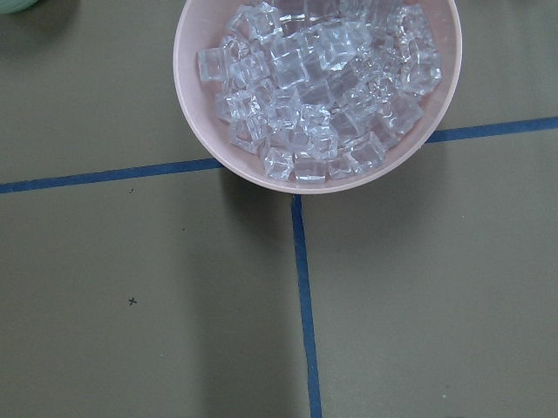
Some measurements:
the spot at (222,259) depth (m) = 0.380
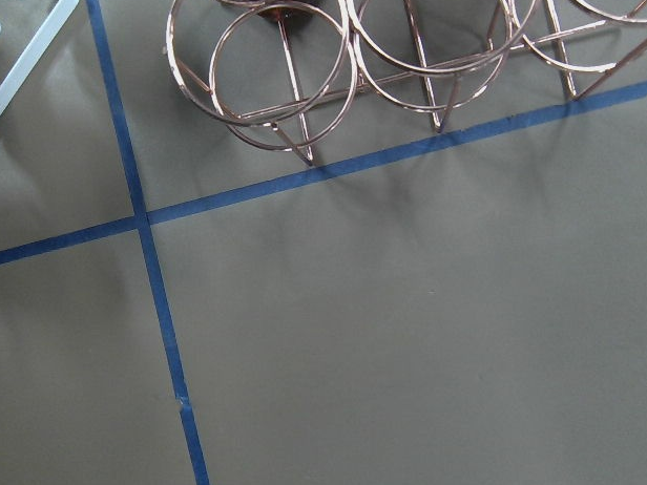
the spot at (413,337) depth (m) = 0.332
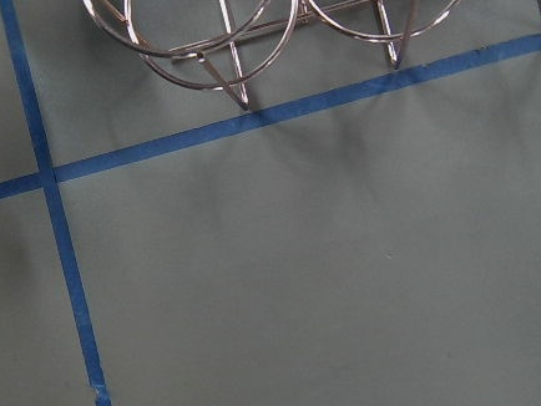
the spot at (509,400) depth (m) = 0.323
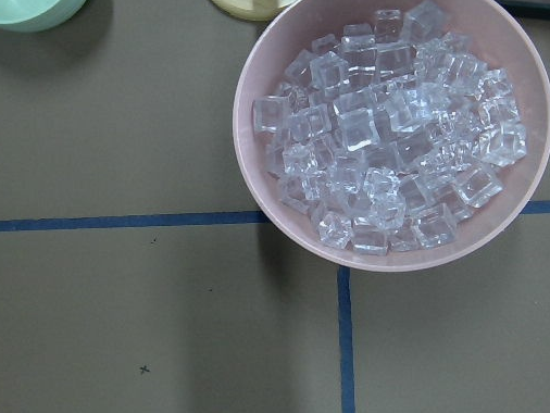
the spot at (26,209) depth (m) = 0.445
